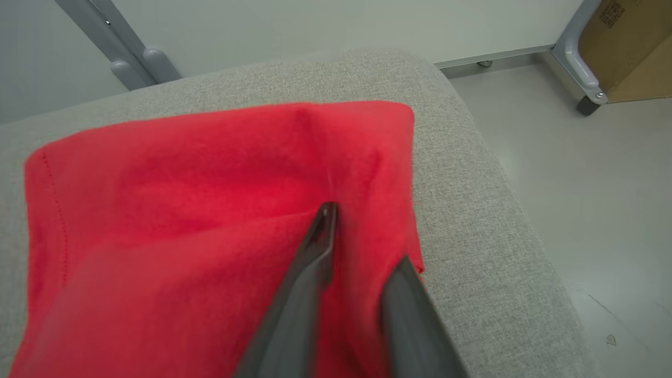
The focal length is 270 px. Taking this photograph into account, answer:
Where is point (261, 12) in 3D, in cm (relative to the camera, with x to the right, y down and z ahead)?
(-12.8, -30.7, 46.0)

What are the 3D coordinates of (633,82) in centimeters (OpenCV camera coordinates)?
(72.6, -25.9, 60.0)

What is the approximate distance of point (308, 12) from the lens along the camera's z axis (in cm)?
47.4

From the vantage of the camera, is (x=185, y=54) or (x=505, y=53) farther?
(x=505, y=53)

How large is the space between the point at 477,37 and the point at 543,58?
0.290 m

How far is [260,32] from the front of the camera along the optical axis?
19.34 inches

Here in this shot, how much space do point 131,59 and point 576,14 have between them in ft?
3.176

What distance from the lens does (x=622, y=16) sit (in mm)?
560

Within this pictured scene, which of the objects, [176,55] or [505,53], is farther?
[505,53]

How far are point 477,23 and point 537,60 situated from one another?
311mm

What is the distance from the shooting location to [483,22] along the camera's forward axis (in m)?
0.561

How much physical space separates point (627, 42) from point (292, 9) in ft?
2.471

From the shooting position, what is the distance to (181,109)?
0.244m

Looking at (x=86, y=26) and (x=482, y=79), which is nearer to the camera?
(x=86, y=26)

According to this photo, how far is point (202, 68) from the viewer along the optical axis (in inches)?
20.99

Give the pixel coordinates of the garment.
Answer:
(182, 209)

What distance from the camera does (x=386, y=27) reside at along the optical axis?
532 mm

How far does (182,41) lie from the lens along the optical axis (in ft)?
1.568
